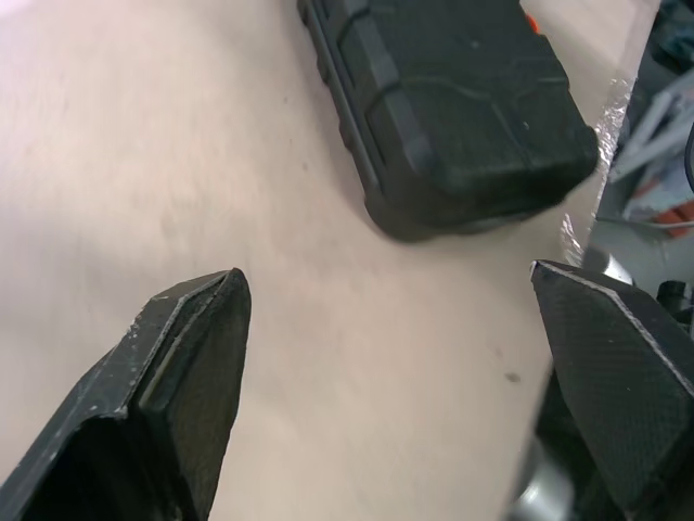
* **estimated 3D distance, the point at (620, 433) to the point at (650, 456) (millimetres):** 7
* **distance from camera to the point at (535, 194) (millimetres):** 227
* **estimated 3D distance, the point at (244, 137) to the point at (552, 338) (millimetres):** 160
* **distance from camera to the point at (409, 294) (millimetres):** 214
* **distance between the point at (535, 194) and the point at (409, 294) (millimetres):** 87
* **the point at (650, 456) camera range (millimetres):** 62
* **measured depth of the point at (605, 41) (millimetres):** 376
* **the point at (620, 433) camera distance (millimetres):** 68
